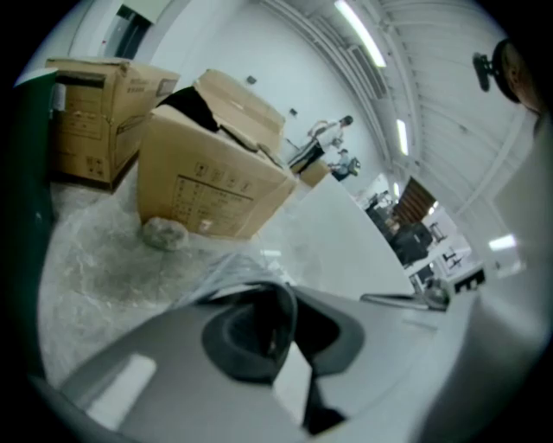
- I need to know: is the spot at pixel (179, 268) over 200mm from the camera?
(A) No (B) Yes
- B
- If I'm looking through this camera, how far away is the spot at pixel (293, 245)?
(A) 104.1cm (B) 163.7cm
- A
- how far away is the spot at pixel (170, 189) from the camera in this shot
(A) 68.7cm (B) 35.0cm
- B
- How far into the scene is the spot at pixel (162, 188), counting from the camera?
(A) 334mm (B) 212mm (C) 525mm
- A
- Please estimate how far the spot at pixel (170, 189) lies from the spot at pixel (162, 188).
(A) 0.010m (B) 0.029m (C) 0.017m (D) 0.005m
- B
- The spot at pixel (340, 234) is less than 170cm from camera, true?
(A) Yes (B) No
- A
